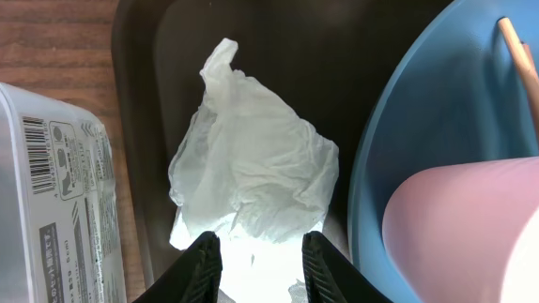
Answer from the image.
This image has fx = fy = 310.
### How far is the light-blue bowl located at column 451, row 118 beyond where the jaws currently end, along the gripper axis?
That'd be 6.7cm.

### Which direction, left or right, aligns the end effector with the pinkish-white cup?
Right, as far as I can tell.

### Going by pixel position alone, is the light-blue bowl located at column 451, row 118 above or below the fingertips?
The light-blue bowl located at column 451, row 118 appears above the fingertips in the 2D image.

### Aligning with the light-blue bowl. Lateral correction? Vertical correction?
Shift 9.5cm right and 1.6cm up.

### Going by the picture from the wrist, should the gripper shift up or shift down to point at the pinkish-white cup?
Move the hand up.

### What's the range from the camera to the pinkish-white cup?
Around 8.1cm.

